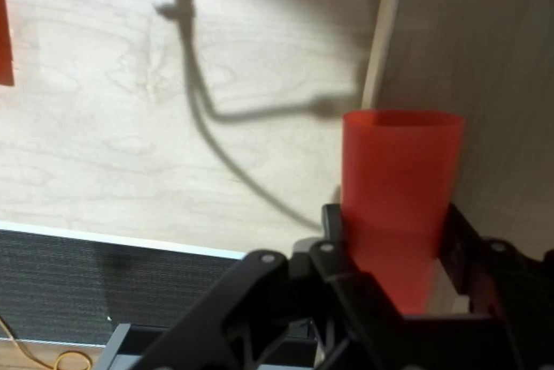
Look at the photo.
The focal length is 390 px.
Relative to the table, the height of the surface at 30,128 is 0.0 inches.
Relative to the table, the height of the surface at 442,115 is 3.1 inches.
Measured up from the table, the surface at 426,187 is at 3.7 inches.
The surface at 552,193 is 3.0 inches above the table.
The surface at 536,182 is 3.0 inches above the table.
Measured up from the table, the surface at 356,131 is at 3.5 inches.
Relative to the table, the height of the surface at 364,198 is 3.6 inches.
